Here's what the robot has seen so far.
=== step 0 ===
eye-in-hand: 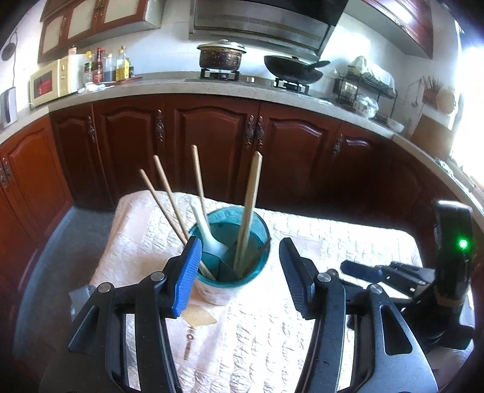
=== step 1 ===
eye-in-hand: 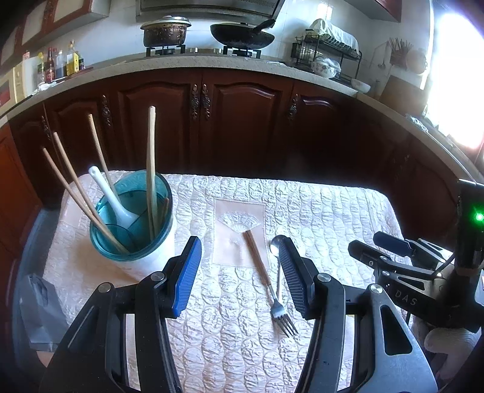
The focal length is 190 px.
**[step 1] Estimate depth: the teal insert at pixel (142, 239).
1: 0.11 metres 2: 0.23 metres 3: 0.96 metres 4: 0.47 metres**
2

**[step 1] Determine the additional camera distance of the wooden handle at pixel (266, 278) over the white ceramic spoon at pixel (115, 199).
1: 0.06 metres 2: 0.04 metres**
1

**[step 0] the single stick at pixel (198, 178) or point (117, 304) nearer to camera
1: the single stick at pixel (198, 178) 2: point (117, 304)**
2

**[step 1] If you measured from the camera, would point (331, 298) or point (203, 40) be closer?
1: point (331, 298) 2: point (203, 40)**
1

